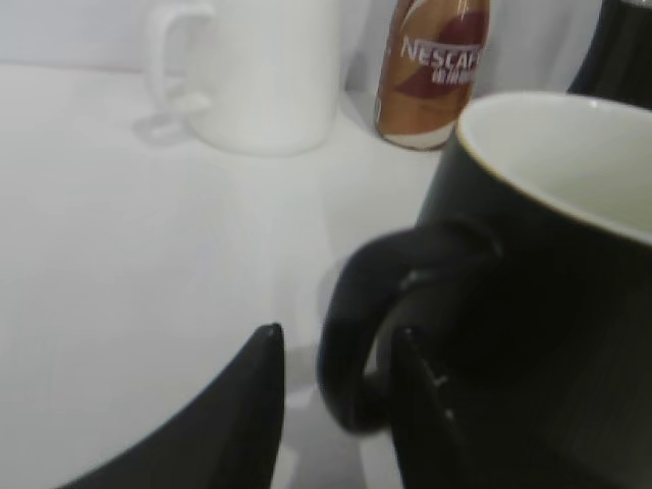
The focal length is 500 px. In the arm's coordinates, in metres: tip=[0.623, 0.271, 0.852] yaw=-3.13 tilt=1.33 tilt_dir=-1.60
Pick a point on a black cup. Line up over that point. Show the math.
Black cup: pixel (520, 277)
Going straight down, the gripper lands at: (337, 375)
Error right in the picture ~ 0.030 m
Error up in the picture ~ -0.002 m
Picture right, in the arm's axes = (cos(yaw), sin(yaw)) = (cos(-3.13), sin(-3.13)) = (-1.000, -0.012)
Picture up, in the arm's axes = (-sin(yaw), cos(yaw)) = (0.012, -1.000)
Move = error right * picture right + error up * picture up = 0.030 * (-1.000, -0.012) + (-0.002) * (0.012, -1.000) = (-0.030, 0.002) m
Target = tip + move = (0.623, 0.271) + (-0.030, 0.002) = (0.593, 0.273) m
Distance to move = sqrt((-0.030)**2 + 0.002**2) = 0.030 m
Lined up to begin with (within 0.02 m)? 0.030 >= 0.02, so no
